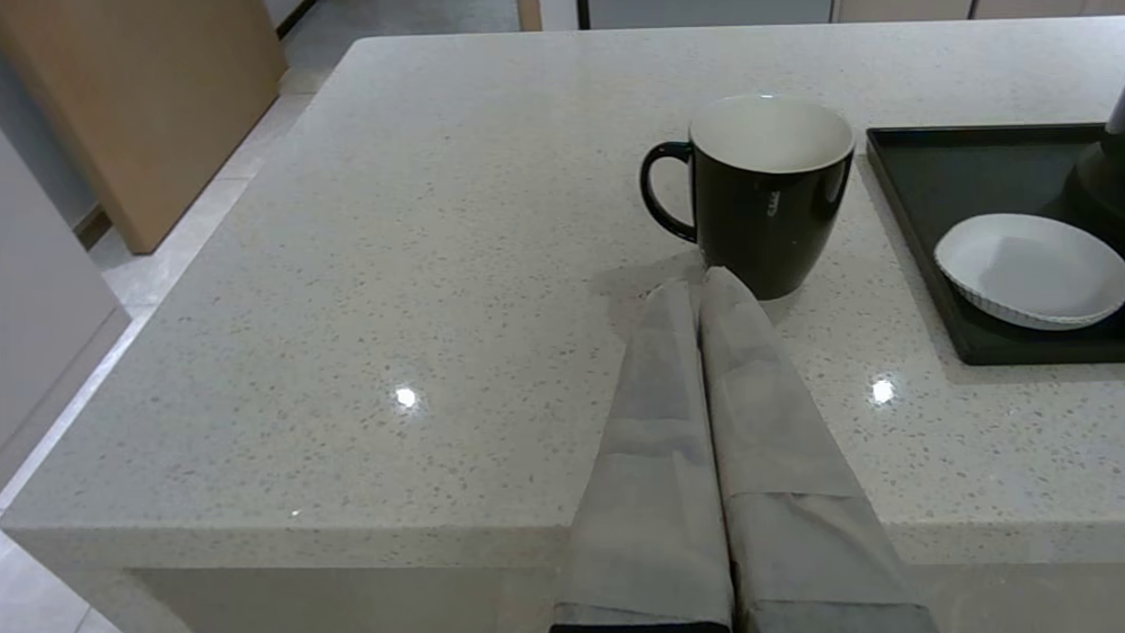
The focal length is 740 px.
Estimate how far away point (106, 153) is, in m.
1.891
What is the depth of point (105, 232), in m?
2.078
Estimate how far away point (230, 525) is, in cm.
35.3
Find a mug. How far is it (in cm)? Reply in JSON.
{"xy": [766, 189], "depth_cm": 38.5}
